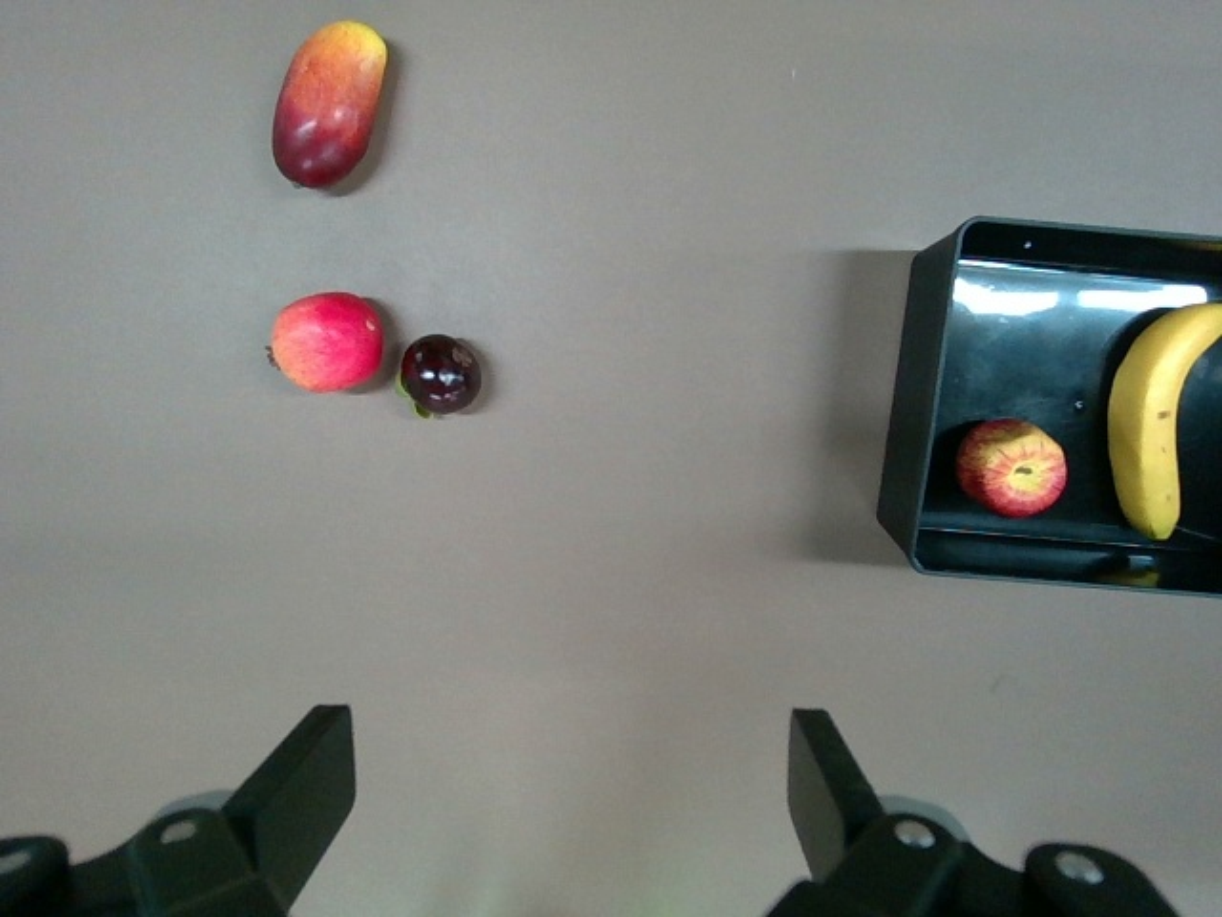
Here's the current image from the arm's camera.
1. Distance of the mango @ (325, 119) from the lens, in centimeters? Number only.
51.7
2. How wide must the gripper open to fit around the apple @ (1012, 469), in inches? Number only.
3.0
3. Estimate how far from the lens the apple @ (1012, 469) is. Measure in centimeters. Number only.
53.6
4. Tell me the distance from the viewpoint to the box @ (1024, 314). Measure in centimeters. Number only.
58.1
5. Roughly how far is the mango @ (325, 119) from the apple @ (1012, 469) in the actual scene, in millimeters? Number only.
552
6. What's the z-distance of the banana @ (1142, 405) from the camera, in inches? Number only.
21.7
